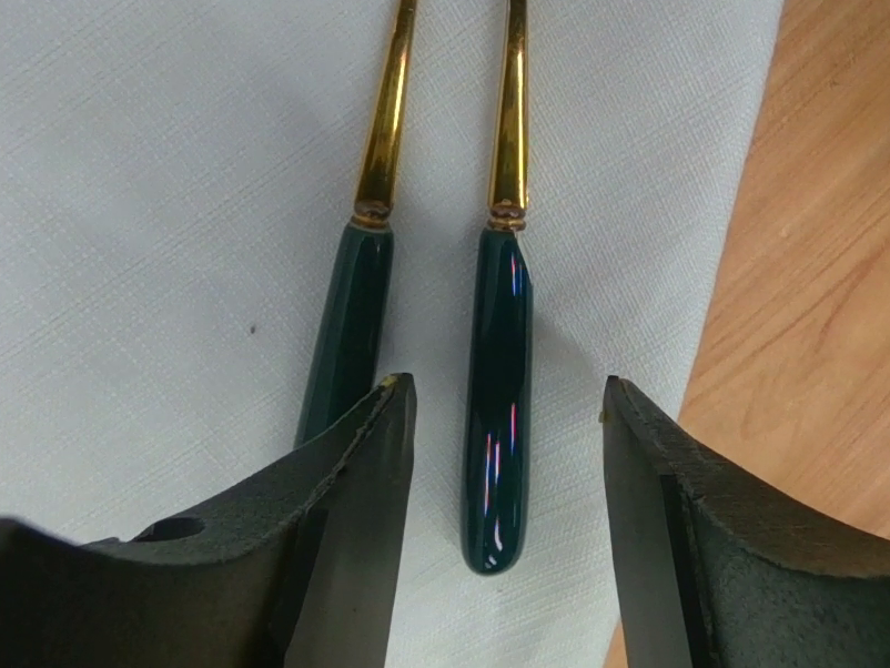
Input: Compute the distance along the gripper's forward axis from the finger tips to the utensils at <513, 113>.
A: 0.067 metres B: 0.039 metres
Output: B
